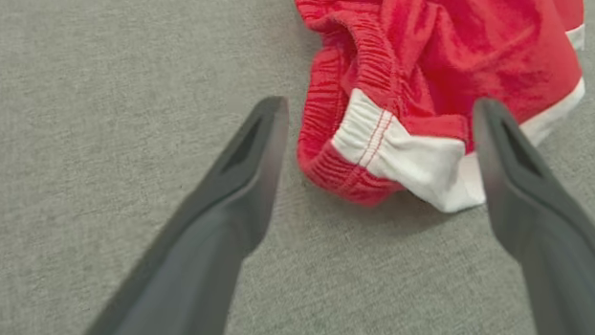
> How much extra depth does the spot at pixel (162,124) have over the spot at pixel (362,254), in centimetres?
3.6 cm
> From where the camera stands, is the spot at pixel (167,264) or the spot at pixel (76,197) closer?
The spot at pixel (167,264)
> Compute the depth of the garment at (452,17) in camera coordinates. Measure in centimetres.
20.2 cm
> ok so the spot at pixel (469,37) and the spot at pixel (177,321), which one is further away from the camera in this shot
The spot at pixel (469,37)
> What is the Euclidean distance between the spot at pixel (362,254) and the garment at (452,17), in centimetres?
11.3 cm
